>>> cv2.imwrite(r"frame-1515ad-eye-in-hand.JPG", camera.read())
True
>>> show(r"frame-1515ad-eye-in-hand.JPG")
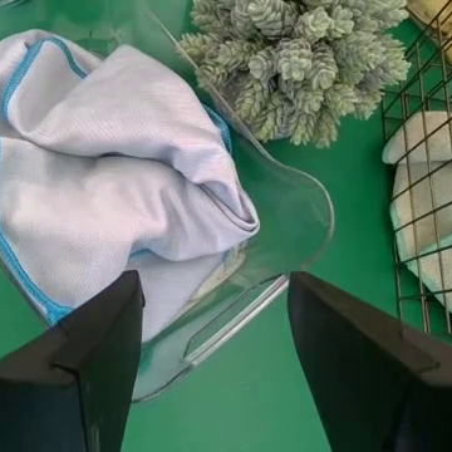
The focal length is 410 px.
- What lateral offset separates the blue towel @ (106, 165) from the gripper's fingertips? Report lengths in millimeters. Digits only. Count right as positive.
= -58
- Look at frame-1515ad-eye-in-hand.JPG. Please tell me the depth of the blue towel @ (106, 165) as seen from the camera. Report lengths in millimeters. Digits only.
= 267
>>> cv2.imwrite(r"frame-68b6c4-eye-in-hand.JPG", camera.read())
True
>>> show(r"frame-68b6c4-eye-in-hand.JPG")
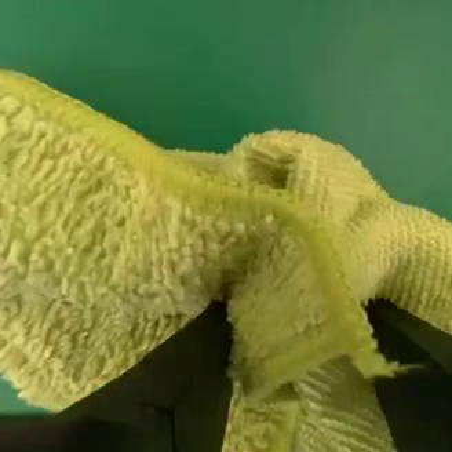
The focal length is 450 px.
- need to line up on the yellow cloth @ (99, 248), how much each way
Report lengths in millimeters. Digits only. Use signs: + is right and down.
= [-44, -24]
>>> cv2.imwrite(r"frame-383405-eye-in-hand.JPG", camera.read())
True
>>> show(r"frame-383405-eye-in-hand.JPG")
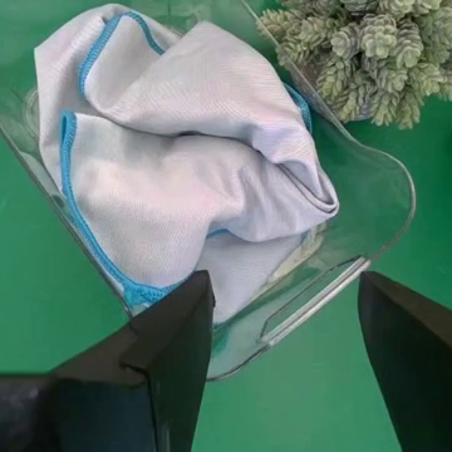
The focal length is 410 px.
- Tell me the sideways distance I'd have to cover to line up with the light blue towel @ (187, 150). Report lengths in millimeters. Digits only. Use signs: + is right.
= -50
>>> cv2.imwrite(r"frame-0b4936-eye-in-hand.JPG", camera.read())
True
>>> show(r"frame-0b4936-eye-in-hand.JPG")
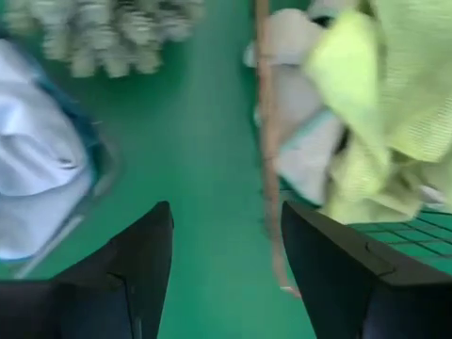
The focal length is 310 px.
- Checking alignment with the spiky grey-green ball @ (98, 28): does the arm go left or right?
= left
